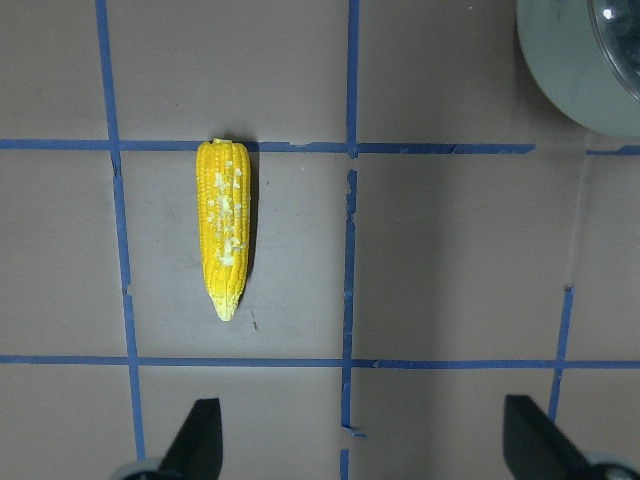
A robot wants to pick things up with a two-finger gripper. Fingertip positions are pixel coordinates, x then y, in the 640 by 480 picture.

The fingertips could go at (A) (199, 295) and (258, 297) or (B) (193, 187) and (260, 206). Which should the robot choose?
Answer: B

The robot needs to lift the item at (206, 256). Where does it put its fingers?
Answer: [[193, 232], [260, 233]]

